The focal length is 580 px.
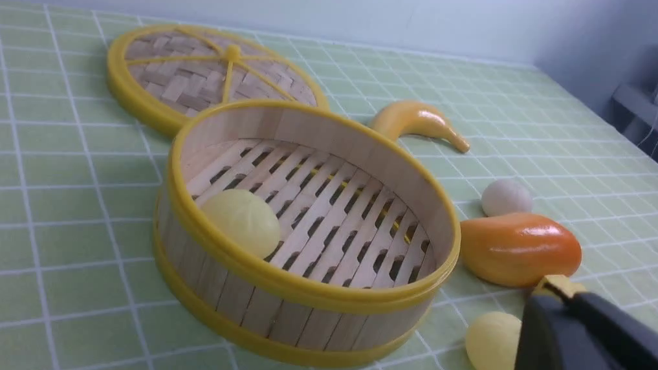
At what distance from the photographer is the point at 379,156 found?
50.3 cm

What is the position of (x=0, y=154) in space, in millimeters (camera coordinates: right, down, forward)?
(-235, -22, 424)

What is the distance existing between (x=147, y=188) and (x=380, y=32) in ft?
1.660

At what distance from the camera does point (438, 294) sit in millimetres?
469

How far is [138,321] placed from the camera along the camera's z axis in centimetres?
35.4

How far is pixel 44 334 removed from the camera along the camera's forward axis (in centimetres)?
32.7

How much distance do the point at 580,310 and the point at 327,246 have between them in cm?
32.6

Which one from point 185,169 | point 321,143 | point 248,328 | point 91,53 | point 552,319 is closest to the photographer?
point 552,319

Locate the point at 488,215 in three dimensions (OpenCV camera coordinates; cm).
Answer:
(15.8, 3.0, 57.7)

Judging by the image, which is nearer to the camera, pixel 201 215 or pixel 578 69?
pixel 201 215

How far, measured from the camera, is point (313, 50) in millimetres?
775

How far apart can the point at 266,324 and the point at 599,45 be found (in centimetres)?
99.1

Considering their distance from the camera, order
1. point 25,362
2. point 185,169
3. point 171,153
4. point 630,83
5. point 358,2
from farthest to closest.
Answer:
point 630,83
point 358,2
point 185,169
point 171,153
point 25,362

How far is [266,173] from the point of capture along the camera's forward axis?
1.549 ft

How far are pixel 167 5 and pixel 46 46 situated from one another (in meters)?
0.166

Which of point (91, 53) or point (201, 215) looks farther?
point (91, 53)

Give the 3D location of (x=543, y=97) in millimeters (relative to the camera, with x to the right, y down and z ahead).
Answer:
(354, -145, 969)

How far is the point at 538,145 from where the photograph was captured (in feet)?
2.605

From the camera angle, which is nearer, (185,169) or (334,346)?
(334,346)

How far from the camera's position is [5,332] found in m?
0.320

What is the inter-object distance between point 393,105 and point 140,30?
27.3 centimetres

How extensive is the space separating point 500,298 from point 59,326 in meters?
0.336

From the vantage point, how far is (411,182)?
19.22 inches
